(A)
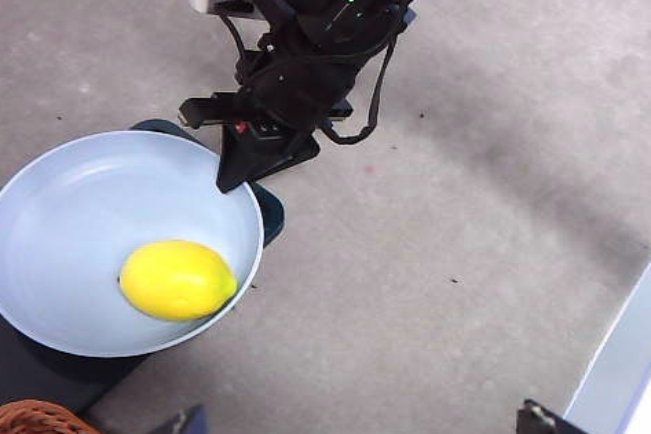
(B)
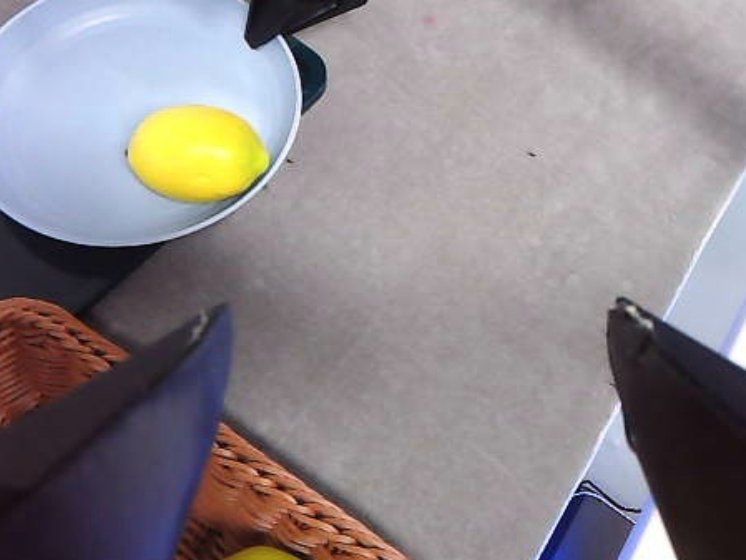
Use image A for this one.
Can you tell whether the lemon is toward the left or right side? left
